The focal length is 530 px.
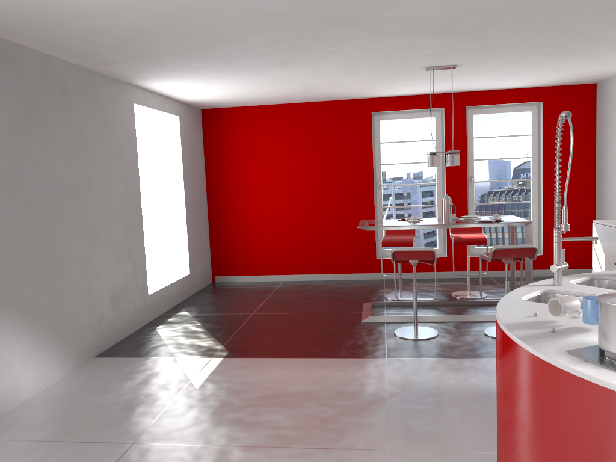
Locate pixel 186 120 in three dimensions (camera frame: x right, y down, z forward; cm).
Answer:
(-166, -151, 729)

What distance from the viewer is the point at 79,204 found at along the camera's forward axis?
4653 mm

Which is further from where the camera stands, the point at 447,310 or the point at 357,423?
the point at 447,310

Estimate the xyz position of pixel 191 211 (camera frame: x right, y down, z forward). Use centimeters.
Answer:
(-161, -27, 736)

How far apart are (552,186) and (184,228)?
16.6 ft

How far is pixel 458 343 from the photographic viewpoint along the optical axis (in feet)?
15.5

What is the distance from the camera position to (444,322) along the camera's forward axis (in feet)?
17.7

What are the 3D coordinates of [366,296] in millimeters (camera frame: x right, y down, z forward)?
(729, 828, 6703)

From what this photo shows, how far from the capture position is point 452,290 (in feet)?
22.4

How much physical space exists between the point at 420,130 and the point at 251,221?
9.14 feet

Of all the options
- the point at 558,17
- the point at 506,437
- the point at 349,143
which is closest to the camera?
the point at 506,437

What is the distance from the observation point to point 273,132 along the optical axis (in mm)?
7775

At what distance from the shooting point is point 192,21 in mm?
3592

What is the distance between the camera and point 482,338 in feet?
15.9

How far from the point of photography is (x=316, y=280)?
7.90m

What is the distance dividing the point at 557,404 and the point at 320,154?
6.20 meters

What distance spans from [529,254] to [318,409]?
2.43 metres

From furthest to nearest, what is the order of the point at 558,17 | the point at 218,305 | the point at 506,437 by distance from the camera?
1. the point at 218,305
2. the point at 558,17
3. the point at 506,437

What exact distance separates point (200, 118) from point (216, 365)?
447 centimetres

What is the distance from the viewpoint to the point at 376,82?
6262 mm

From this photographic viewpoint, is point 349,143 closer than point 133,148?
No

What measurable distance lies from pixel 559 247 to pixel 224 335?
3397 millimetres

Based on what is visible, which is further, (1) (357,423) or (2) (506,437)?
(1) (357,423)
